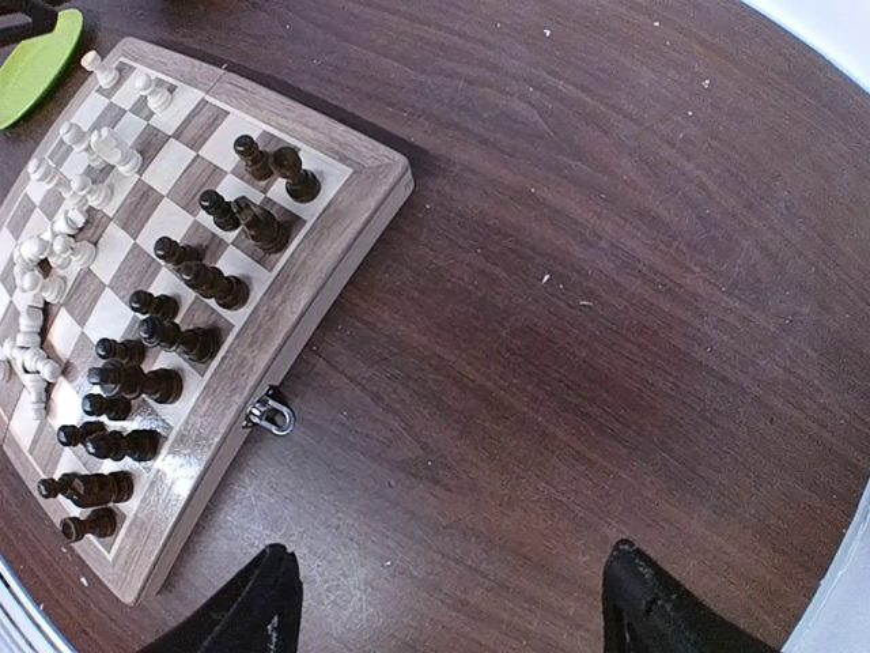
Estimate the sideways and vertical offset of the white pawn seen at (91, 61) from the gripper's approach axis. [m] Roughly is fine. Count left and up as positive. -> [0.24, 0.16]
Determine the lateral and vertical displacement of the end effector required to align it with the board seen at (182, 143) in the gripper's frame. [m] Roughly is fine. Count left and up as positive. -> [0.15, 0.09]
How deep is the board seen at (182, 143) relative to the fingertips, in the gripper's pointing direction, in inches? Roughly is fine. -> 7
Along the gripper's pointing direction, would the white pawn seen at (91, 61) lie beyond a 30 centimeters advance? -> no
